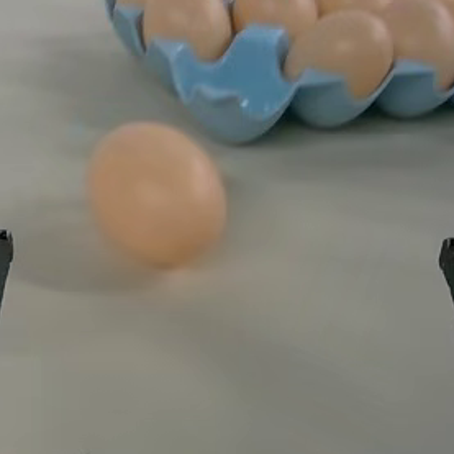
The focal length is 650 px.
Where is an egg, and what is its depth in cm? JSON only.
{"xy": [345, 45], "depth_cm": 26.6}
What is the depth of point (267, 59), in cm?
27.7
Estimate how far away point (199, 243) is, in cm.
18.3
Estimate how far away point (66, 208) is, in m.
0.22
